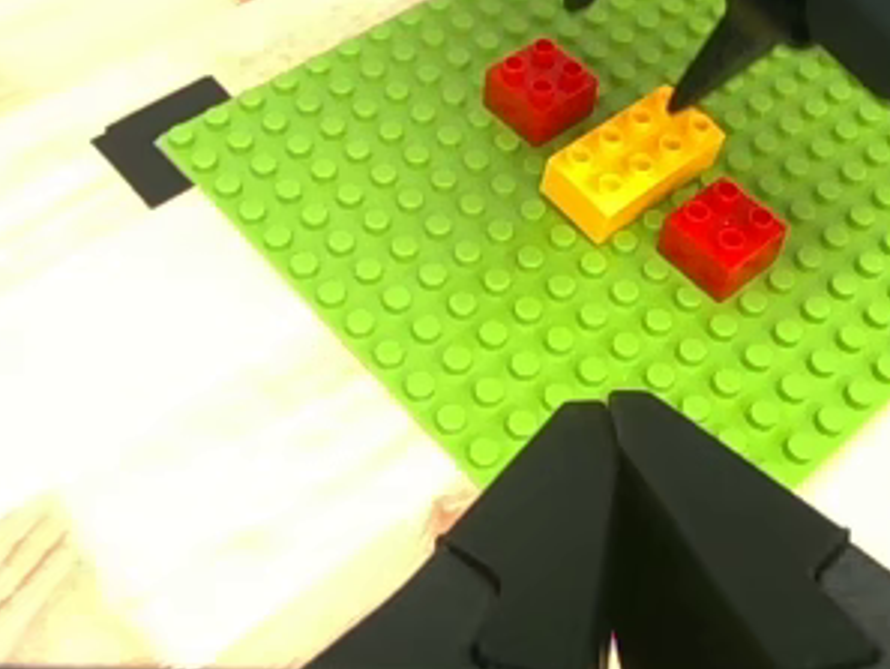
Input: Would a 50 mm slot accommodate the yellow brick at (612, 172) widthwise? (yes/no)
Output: yes
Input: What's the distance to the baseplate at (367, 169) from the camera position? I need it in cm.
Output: approximately 44 cm
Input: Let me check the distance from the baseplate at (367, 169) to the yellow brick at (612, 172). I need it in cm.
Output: approximately 9 cm
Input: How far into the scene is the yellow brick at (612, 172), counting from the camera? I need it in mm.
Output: approximately 423 mm
